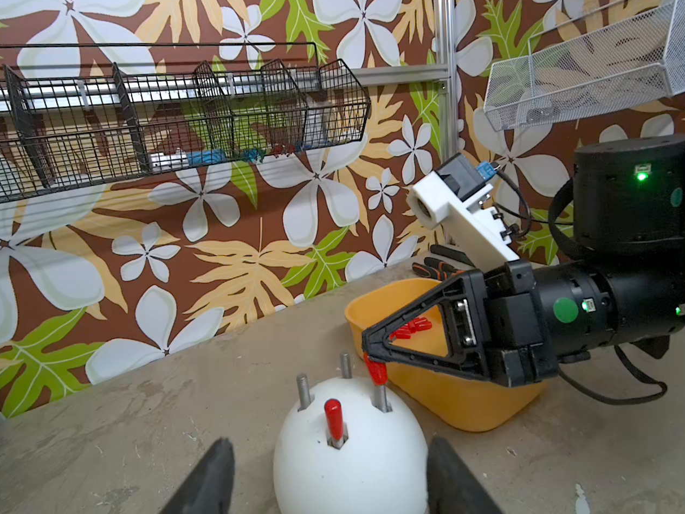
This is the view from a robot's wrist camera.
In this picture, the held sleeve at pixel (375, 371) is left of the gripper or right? right
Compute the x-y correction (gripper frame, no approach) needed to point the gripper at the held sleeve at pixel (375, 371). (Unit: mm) right: 30 mm, then down: 95 mm
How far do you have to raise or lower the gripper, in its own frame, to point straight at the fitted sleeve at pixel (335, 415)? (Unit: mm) down: 102 mm
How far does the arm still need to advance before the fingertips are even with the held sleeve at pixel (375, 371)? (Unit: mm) about 129 mm
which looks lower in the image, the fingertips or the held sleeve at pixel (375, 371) the fingertips
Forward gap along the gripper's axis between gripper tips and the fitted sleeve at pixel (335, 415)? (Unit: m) about 0.100 m
